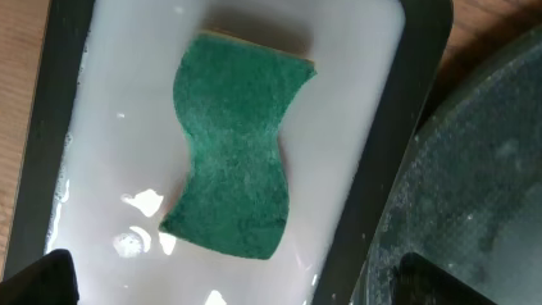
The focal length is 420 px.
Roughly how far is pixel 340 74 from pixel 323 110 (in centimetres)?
2.3

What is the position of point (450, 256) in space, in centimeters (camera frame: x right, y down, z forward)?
(11.3, 6.6, 27.8)

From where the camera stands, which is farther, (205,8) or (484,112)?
(484,112)

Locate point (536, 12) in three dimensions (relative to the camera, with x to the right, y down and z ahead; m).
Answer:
(0.152, -0.081, 0.247)

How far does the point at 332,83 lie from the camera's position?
24.5 centimetres

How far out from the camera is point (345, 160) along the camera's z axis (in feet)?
0.844

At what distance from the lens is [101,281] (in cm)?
26.3

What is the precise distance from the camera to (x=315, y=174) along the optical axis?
0.258 metres

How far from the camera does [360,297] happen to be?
0.277m

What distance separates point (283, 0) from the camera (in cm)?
23.0

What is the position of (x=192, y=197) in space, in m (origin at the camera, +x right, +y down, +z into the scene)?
(-0.043, 0.025, 0.226)

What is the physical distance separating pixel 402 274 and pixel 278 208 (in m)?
0.139

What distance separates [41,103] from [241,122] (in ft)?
0.360

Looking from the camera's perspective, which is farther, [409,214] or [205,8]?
[409,214]

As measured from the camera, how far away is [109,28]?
22.4 centimetres

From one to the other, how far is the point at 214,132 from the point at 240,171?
2.6 centimetres

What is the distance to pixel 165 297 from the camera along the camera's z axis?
270mm

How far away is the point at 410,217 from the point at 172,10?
0.620ft

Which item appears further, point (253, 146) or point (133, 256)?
point (133, 256)

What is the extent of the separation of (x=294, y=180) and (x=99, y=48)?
138 millimetres

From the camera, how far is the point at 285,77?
21.1cm
